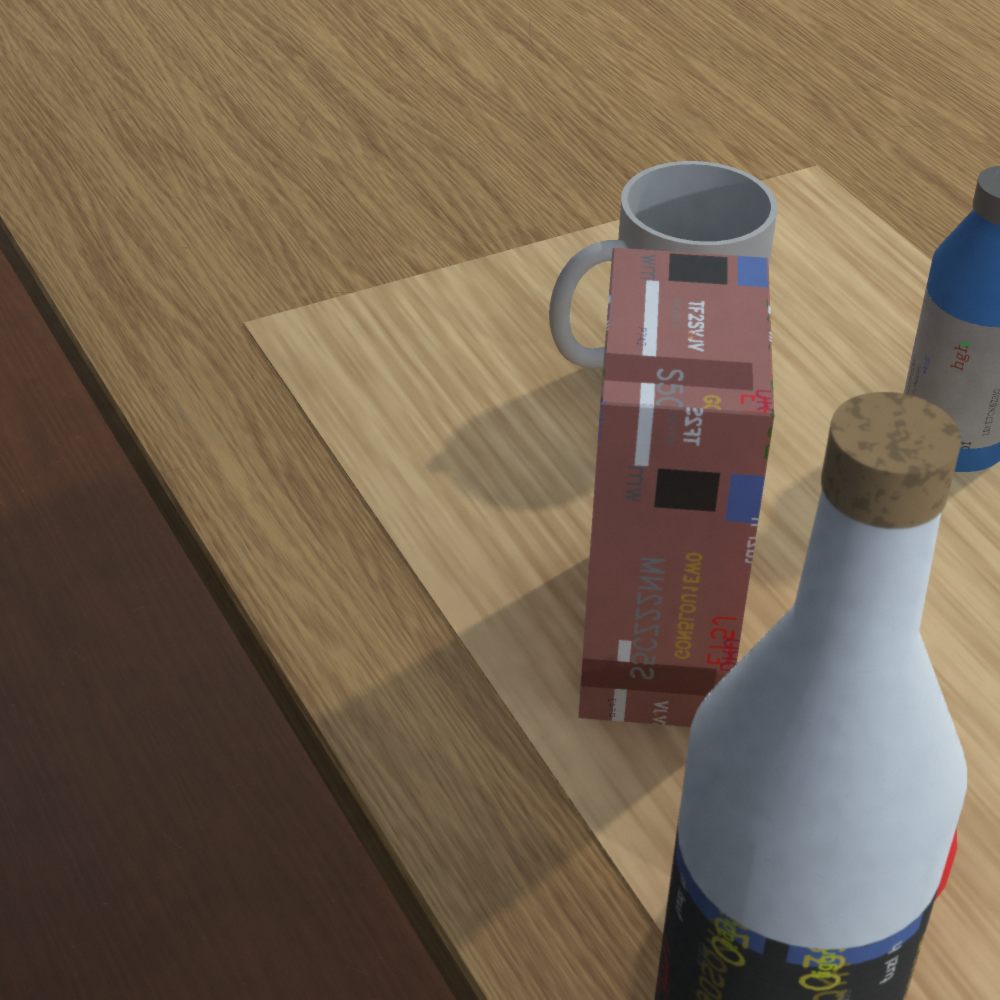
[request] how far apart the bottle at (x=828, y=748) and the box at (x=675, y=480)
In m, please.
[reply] 0.21 metres.
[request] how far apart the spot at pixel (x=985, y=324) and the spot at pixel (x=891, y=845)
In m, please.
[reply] 0.41 metres.
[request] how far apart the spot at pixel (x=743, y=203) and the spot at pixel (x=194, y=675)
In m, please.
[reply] 1.11 metres.
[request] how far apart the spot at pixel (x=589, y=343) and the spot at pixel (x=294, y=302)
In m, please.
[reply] 0.16 metres.
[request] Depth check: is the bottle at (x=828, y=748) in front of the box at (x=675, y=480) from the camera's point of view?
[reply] Yes.
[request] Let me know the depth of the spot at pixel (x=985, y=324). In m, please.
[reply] 0.81 metres.
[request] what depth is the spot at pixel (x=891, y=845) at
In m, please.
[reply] 0.47 metres.
